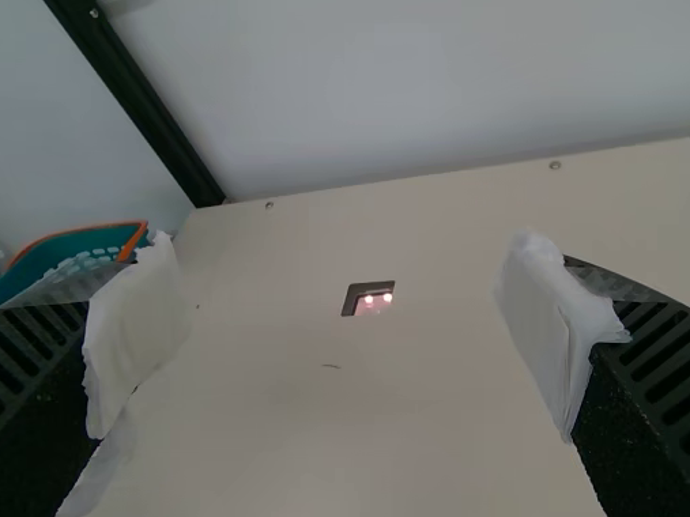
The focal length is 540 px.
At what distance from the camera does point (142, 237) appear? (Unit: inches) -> Its depth is about 33.5 inches.
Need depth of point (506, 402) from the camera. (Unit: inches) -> 19.3 inches, roughly.
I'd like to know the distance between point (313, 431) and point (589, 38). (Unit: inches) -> ~21.9 inches
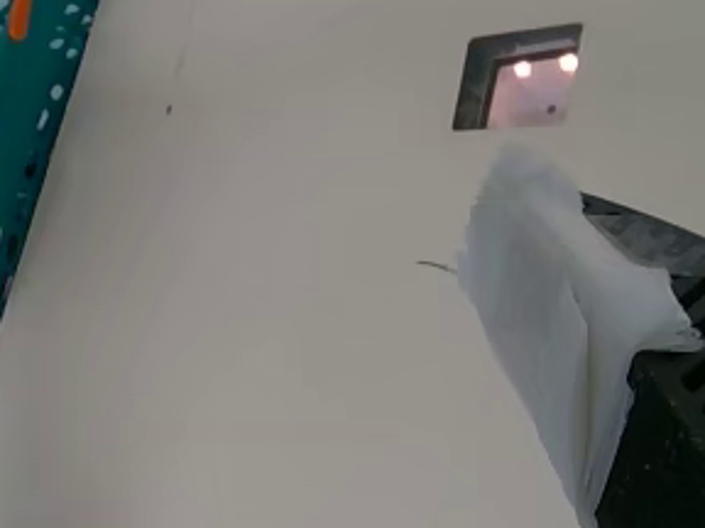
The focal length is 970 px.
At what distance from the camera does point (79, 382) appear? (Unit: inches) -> Its depth is about 24.0 inches.
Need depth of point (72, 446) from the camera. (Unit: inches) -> 23.4 inches, roughly.
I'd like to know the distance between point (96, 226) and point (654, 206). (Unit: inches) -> ~15.0 inches
